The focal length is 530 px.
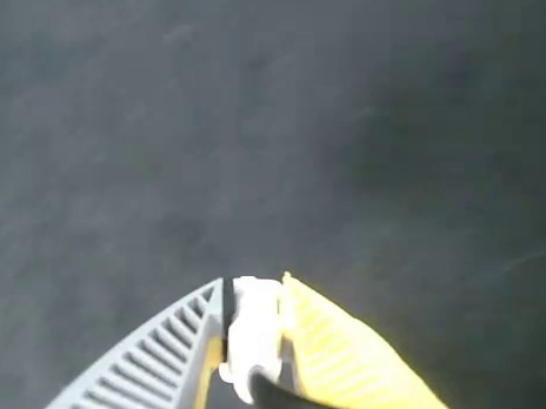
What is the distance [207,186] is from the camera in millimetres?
204

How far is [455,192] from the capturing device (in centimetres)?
20.6

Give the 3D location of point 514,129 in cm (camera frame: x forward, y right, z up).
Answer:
(20.3, 9.1, 2.8)

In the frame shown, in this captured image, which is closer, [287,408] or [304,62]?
[287,408]

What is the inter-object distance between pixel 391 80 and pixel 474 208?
0.191 ft

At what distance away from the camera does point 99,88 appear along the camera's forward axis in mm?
200

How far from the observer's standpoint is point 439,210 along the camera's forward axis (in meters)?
0.206

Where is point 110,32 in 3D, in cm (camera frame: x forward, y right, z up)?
(19.8, -6.0, 6.3)

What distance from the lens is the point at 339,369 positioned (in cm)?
10.0

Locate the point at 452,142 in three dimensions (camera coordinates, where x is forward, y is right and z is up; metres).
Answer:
(0.204, 0.068, 0.023)

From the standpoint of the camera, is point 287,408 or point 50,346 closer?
point 287,408

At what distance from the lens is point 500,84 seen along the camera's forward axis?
0.202m

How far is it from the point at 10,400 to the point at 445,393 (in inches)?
6.87

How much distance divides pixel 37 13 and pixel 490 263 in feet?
0.638

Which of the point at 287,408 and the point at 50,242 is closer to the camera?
the point at 287,408

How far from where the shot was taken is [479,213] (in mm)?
207

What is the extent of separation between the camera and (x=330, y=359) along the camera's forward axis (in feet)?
0.338

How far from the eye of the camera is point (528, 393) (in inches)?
8.48

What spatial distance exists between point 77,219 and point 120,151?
31 millimetres

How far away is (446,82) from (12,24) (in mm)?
162

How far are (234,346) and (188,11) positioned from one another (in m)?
0.132
